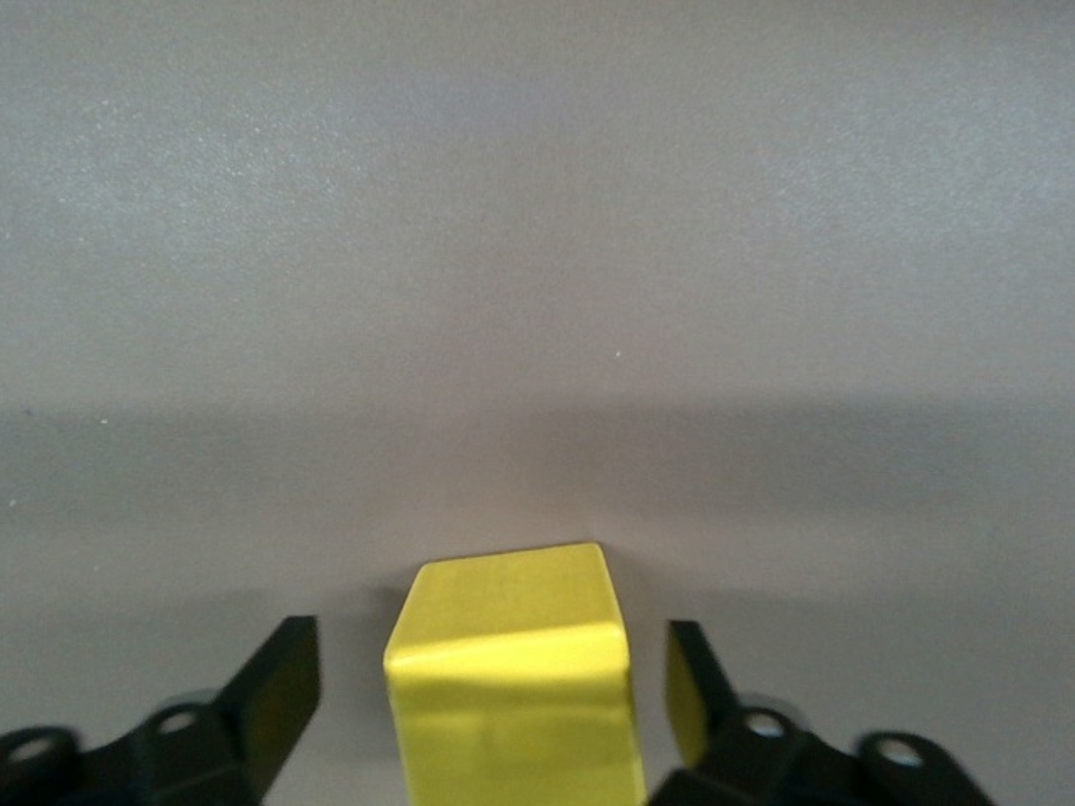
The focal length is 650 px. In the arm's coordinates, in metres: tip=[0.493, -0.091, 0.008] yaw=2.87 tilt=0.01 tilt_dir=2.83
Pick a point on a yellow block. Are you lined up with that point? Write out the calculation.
Yellow block: at (506, 655)
Going straight down, the gripper lands at: (498, 642)
Gap right in the image ≈ 0.003 m
Gap up in the image ≈ 0.011 m
Image right, in the arm's axes = (cos(yaw), sin(yaw)) = (cos(2.87), sin(2.87)) = (-0.963, 0.268)
Image up, in the arm's axes = (-sin(yaw), cos(yaw)) = (-0.268, -0.963)
Move = gap right × image right + gap up × image up = 0.003 × (-0.963, 0.268) + 0.011 × (-0.268, -0.963) = (-0.006, -0.010) m
Target = tip + move = (0.493, -0.091) + (-0.006, -0.010) = (0.487, -0.101) m
Distance to move = √((-0.006)² + (-0.010)²) = 0.012 m
Lined up (within 0.02 m)? 0.012 < 0.02, so yes
